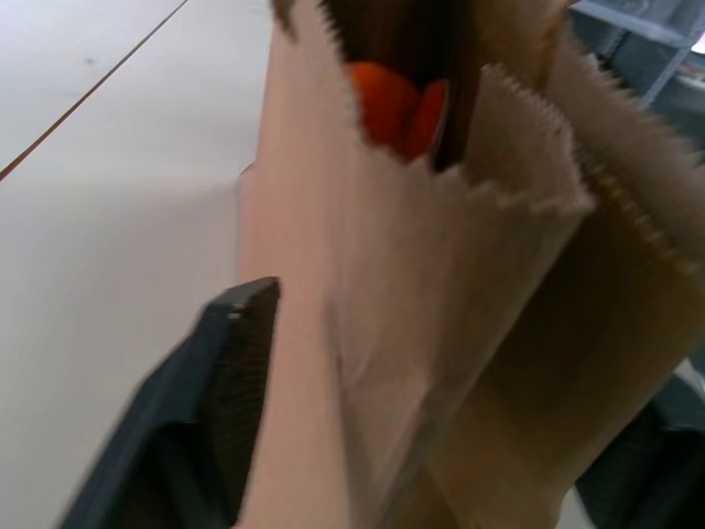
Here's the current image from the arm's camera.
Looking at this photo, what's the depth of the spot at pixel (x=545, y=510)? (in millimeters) The spot at pixel (x=545, y=510) sits about 71 millimeters away.
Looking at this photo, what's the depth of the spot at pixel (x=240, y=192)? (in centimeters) Approximately 23.4 centimeters.
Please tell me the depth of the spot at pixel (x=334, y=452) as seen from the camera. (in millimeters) About 82 millimeters from the camera.
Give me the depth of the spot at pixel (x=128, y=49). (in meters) Roughly 0.311 meters.
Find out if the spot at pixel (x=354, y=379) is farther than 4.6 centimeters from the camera Yes.
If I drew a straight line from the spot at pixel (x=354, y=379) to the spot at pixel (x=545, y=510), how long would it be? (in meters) Approximately 0.038 meters.
